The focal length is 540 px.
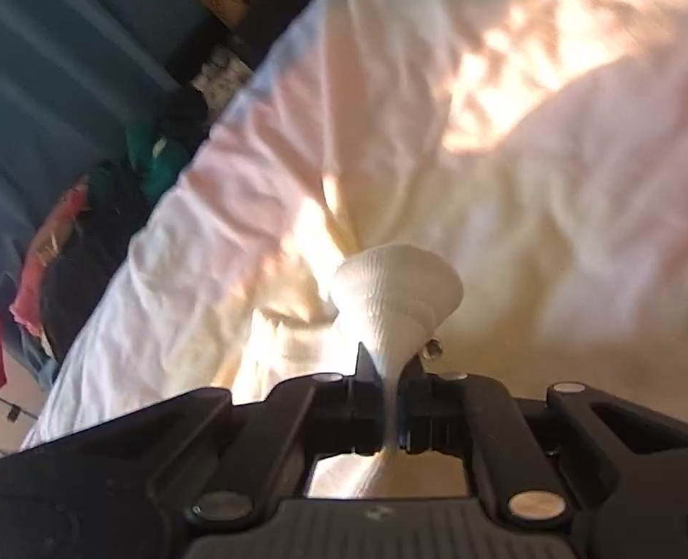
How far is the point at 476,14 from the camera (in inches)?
15.59

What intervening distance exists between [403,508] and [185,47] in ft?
5.538

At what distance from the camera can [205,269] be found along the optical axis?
48.1 centimetres

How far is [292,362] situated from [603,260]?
197 mm

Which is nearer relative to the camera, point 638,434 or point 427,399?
point 638,434

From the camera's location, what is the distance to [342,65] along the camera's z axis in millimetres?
486

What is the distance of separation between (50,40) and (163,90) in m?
0.391

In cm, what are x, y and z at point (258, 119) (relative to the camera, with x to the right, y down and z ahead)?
(-9.3, -16.8, 55.0)

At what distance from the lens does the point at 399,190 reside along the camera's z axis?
1.175 feet

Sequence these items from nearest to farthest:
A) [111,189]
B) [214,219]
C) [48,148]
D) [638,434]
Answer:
[638,434], [214,219], [111,189], [48,148]

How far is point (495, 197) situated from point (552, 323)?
0.095m

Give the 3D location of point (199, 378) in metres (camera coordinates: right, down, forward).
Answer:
(-0.112, 0.078, 0.404)

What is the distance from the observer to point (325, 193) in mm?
400

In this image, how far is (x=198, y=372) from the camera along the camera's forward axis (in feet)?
1.348

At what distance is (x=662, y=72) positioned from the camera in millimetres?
243

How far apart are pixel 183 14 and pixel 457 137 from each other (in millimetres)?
1448

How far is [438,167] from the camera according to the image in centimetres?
34.6

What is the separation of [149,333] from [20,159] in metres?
1.179

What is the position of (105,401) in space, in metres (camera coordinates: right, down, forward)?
(-0.239, 0.126, 0.492)

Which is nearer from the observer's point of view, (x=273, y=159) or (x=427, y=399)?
(x=427, y=399)

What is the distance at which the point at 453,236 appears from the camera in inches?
12.18

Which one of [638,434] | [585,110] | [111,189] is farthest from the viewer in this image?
[111,189]

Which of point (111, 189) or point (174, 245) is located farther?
point (111, 189)
